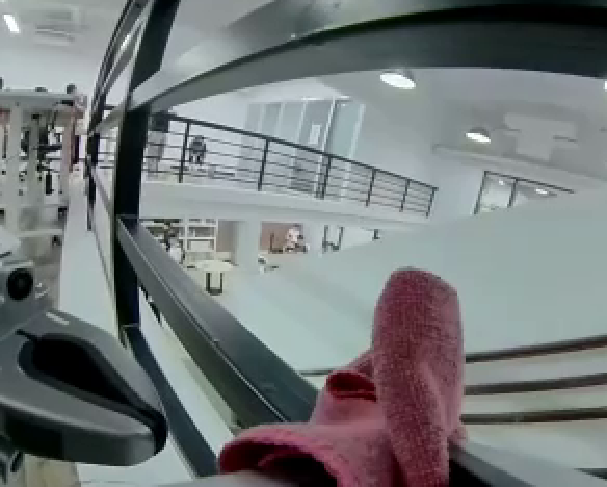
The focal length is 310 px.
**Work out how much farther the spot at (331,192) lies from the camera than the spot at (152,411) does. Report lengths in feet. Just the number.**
20.3

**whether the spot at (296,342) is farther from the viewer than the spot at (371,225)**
no

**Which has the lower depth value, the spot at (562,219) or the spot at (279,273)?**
spot at (562,219)

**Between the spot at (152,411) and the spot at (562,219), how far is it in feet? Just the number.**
4.8

